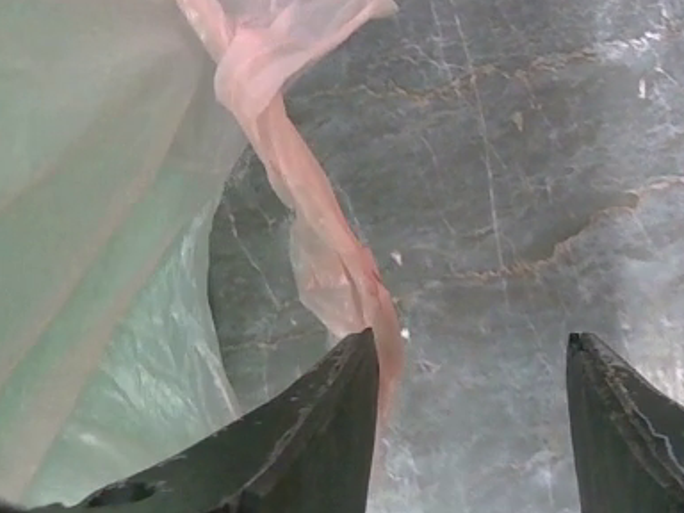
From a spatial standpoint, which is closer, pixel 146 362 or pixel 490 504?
pixel 146 362

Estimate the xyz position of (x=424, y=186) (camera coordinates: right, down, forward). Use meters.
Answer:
(0.027, -0.022, 0.246)

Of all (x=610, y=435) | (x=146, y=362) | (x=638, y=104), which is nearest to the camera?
(x=610, y=435)

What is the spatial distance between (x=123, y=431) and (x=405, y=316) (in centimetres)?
9.4

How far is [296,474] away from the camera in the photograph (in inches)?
3.28

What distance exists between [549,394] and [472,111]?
9.2 centimetres

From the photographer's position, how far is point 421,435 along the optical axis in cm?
24.2

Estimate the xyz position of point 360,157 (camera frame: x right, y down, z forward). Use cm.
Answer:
(0.7, -3.2, 25.3)

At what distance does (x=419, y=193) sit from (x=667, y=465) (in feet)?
0.571

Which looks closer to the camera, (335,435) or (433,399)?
(335,435)

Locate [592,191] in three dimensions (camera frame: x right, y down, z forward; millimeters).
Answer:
(78, -20, 230)

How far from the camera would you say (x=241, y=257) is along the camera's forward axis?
0.264m

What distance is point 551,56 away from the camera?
0.774ft

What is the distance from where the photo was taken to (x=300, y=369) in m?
0.256

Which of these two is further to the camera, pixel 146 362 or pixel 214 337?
pixel 214 337

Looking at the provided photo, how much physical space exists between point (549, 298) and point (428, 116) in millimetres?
70

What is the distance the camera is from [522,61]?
0.782 feet

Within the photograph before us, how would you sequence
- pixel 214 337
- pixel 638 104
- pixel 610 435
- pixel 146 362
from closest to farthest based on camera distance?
pixel 610 435 < pixel 146 362 < pixel 638 104 < pixel 214 337

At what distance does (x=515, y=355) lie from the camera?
0.234 m

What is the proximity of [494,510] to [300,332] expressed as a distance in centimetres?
8.4

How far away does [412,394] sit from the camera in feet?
0.800

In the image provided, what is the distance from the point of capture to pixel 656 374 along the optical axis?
8.71 inches

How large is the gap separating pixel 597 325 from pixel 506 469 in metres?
0.053
